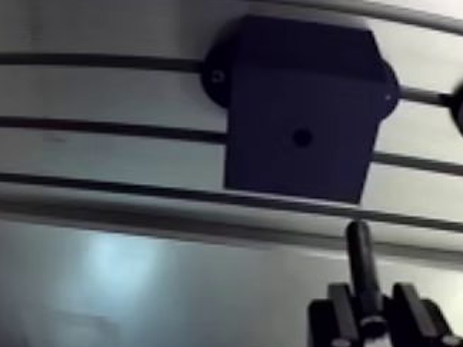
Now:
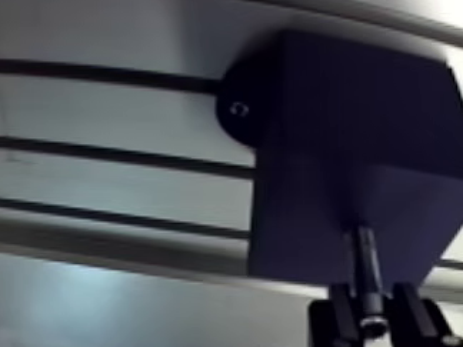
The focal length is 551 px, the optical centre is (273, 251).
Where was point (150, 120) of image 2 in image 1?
[156, 98]
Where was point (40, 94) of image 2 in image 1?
[73, 81]
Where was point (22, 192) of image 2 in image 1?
[56, 168]
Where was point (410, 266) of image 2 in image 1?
[348, 174]
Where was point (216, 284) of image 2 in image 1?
[215, 246]
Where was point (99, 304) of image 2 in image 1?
[118, 274]
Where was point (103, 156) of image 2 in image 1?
[121, 132]
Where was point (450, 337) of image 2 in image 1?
on the gripper
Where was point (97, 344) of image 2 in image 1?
[118, 321]
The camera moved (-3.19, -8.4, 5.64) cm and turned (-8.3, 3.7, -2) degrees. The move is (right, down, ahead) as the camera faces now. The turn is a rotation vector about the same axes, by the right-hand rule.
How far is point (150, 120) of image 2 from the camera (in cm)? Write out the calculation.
Match in image 1: (156, 98)
Lens distortion: too large to triangulate
Depth by eye ≈ 25.3 cm
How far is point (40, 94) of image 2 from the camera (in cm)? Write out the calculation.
Match in image 1: (73, 81)
Lens distortion: too large to triangulate
Depth by eye ≈ 23.9 cm
